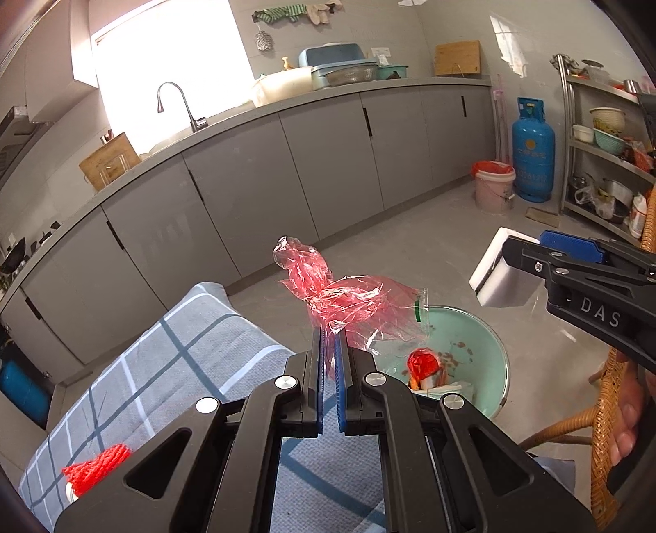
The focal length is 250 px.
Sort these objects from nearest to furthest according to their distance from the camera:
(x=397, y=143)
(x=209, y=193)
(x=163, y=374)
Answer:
(x=163, y=374) < (x=209, y=193) < (x=397, y=143)

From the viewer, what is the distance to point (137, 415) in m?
0.221

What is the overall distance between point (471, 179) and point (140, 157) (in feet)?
7.274

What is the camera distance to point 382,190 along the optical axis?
1.286 m

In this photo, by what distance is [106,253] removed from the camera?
817 millimetres

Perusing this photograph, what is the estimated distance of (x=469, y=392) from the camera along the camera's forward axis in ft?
1.128

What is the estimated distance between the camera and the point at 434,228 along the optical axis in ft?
4.056

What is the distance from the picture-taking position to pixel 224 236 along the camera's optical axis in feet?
3.454

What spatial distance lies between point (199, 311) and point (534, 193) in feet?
5.899

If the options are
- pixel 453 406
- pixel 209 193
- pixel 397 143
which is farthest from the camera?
pixel 397 143

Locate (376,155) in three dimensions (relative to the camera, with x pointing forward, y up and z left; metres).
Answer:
(1.172, 0.574, -0.261)

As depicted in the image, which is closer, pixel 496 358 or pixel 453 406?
pixel 453 406

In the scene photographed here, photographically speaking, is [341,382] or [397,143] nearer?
[341,382]

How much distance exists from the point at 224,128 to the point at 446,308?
96.7cm

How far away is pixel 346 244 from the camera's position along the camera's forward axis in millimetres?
1312

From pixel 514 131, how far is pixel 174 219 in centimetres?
189.3

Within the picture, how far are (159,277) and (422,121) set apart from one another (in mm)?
1580

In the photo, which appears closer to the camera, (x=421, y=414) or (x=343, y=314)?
(x=421, y=414)

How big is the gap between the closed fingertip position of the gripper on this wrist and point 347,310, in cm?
1.8

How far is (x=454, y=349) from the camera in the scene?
0.404m

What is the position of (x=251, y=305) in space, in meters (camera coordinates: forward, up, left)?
(1.138, -0.167, 0.343)

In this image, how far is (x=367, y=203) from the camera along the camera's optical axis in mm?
1288

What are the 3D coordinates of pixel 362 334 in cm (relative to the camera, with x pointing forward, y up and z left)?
(12.5, -3.3, -1.9)

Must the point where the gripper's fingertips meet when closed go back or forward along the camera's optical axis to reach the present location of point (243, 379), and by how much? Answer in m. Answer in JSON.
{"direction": "forward", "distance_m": 0.120}

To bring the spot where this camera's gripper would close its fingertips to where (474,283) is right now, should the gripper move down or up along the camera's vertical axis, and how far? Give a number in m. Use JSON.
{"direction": "up", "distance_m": 0.024}

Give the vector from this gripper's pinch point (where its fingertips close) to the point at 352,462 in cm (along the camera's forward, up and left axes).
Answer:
(2.7, -11.7, -2.2)

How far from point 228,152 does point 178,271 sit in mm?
571
